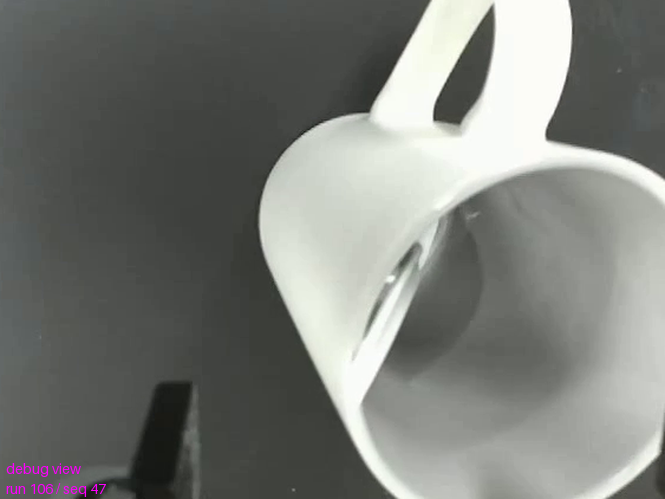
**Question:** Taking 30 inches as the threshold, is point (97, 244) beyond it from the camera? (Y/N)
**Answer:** N.

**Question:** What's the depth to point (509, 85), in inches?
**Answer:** Roughly 7.5 inches from the viewpoint.

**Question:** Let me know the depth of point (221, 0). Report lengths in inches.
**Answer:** It's roughly 10.7 inches from the lens.

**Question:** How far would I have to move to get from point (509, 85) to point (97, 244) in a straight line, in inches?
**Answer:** I get 5.9 inches.

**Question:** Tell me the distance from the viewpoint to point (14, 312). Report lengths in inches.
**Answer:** Depth: 11.0 inches.

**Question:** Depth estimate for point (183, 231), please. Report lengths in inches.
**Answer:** It's 11.3 inches away.

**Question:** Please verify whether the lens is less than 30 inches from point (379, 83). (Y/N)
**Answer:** Y.

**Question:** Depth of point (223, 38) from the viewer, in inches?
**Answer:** The depth is 10.8 inches.

